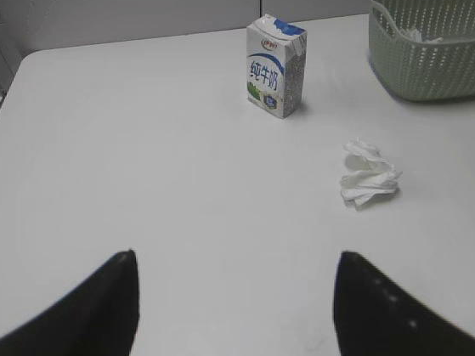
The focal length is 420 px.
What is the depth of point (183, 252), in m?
0.391
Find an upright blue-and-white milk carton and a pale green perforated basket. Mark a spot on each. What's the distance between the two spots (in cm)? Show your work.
Upright blue-and-white milk carton: pixel (275, 66), depth ≈ 46.7 cm
Pale green perforated basket: pixel (438, 57), depth ≈ 45.9 cm
Difference in the image plane ≈ 17.6 cm
Depth difference = 46.7 - 45.9 = 0.8 cm
Distance = √(difference in the image plane² + depth difference²) = √(17.6² + 0.8²) = 17.6 cm
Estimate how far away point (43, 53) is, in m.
0.675
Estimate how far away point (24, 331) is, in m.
0.078
